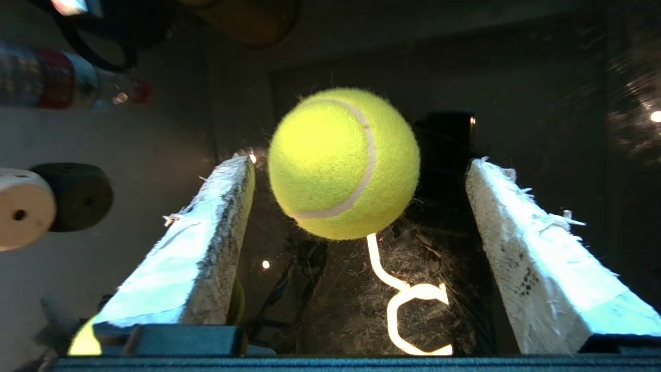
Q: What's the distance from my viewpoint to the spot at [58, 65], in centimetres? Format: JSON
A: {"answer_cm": 26.5}
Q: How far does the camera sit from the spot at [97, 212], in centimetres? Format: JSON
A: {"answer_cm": 26.6}
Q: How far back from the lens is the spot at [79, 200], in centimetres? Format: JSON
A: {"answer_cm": 26.2}
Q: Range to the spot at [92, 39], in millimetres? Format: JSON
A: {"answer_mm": 252}
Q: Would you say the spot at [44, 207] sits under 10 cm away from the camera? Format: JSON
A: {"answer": false}
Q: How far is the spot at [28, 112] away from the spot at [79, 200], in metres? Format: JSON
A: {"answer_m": 0.093}
